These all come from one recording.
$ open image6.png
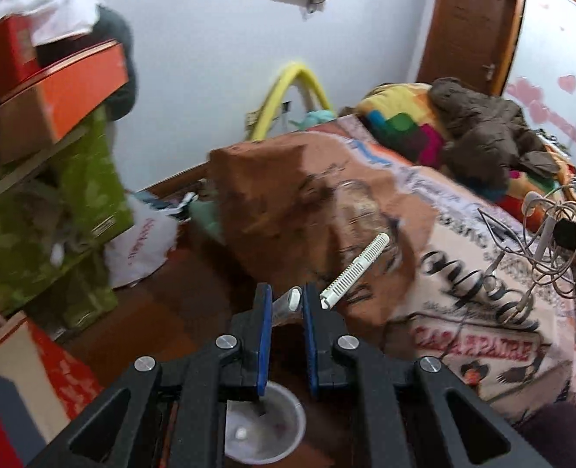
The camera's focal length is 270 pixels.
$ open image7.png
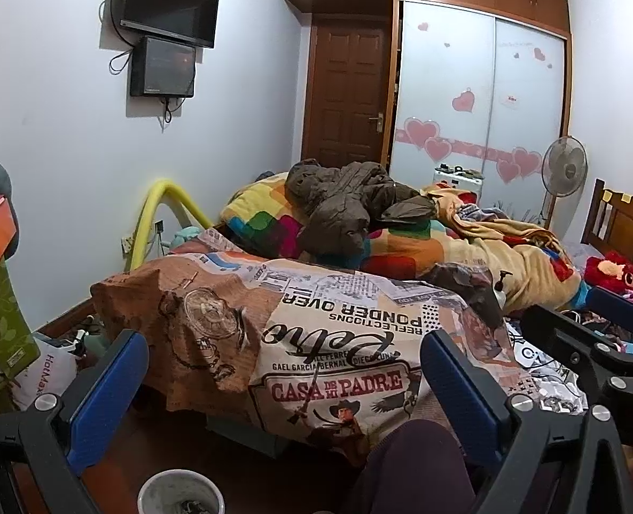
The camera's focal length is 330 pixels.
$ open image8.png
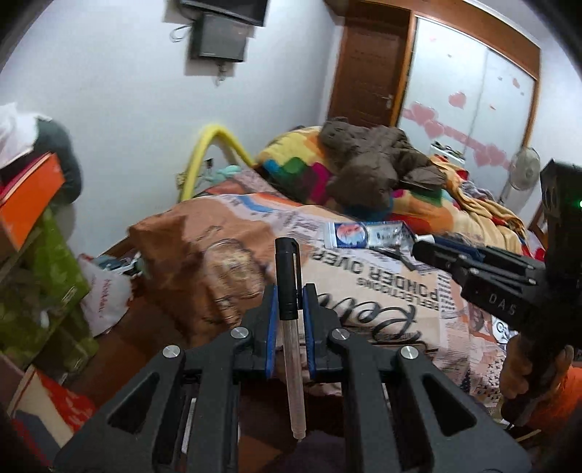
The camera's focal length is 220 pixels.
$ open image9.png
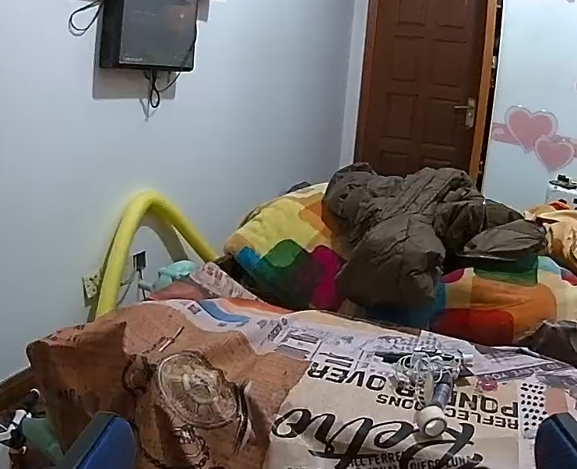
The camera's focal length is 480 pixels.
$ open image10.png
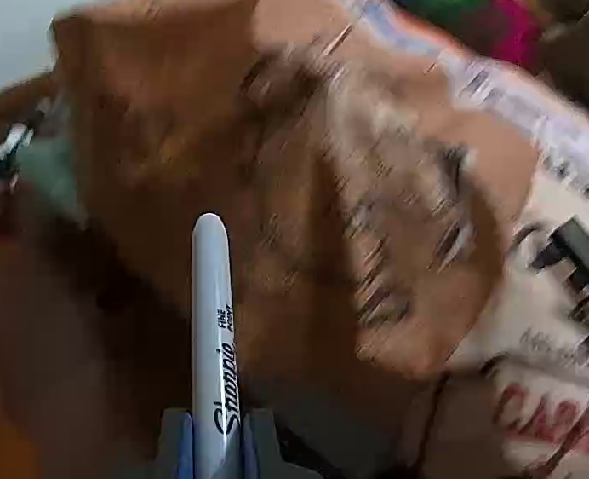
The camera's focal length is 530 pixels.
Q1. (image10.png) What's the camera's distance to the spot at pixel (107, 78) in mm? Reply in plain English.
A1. The depth at the spot at pixel (107, 78) is 446 millimeters.

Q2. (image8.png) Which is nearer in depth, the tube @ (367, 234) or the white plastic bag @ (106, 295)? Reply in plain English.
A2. Of the white plastic bag @ (106, 295) and the tube @ (367, 234), the one nearer the lens is the tube.

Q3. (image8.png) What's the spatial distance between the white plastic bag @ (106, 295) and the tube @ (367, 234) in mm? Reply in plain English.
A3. Measured point to point, the white plastic bag @ (106, 295) and the tube @ (367, 234) are 941 millimeters apart.

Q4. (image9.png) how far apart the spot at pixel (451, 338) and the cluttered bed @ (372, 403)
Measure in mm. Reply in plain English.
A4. The distance separating the spot at pixel (451, 338) and the cluttered bed @ (372, 403) is roughly 269 millimeters.

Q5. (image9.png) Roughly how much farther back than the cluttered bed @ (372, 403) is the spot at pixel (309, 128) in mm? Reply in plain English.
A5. Taking the cluttered bed @ (372, 403) as the reference, the spot at pixel (309, 128) is farther away by 2251 millimeters.

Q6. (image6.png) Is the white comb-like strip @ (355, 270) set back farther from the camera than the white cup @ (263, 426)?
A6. no

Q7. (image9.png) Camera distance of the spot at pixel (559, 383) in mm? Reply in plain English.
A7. The spot at pixel (559, 383) sits 676 millimeters from the camera.

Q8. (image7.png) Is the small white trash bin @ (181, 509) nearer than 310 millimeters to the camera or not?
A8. no

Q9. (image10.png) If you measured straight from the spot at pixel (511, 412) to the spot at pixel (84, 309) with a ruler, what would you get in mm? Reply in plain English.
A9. The 3D distance between the spot at pixel (511, 412) and the spot at pixel (84, 309) comes to 647 millimeters.

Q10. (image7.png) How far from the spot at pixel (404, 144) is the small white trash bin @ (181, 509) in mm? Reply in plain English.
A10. The segment joining the small white trash bin @ (181, 509) and the spot at pixel (404, 144) has a length of 2607 millimeters.

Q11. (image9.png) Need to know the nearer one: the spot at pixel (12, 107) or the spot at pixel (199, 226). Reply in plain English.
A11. In the comparison between the spot at pixel (12, 107) and the spot at pixel (199, 226), the closer to the camera is the spot at pixel (12, 107).

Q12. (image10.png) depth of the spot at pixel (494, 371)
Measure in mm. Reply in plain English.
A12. The distance from the camera to the spot at pixel (494, 371) comes out to 347 millimeters.

